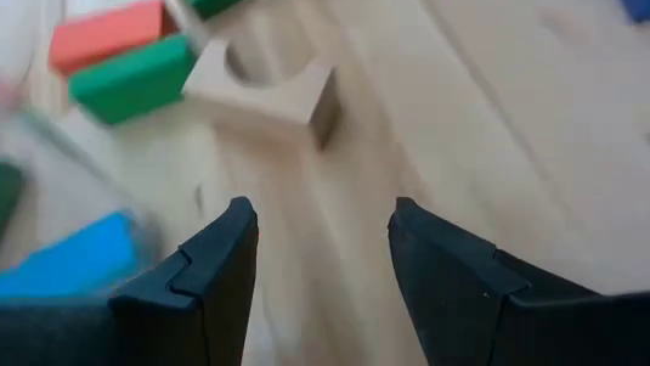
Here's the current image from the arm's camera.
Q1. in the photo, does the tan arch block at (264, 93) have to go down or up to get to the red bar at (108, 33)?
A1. up

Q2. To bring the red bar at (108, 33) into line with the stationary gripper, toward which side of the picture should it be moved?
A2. right

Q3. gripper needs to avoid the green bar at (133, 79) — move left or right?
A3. right

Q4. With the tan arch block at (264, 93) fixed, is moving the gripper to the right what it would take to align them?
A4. no

